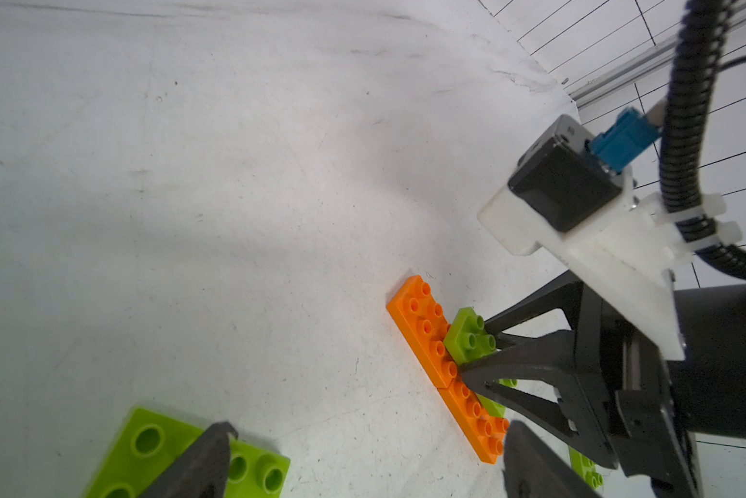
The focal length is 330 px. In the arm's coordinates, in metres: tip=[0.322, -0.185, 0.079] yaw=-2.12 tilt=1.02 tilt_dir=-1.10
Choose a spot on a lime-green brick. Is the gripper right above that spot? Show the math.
Lime-green brick: pixel (156, 437)
Going straight down, the gripper lands at: (258, 415)
Gap right in the image ≈ -0.041 m
Gap up in the image ≈ -0.003 m
Image right, in the arm's axes = (cos(yaw), sin(yaw)) = (cos(-2.12), sin(-2.12)) = (-0.522, -0.853)
Image up, in the arm's axes = (-sin(yaw), cos(yaw)) = (0.853, -0.522)
Move = gap right × image right + gap up × image up = -0.041 × (-0.522, -0.853) + (-0.003) × (0.853, -0.522) = (0.019, 0.037) m
Target = tip + move = (0.322, -0.185) + (0.019, 0.037) = (0.341, -0.148) m
Length of the move = √(0.019² + 0.037²) = 0.042 m
Lined up (within 0.02 m)? 0.042 ≥ 0.02, so no
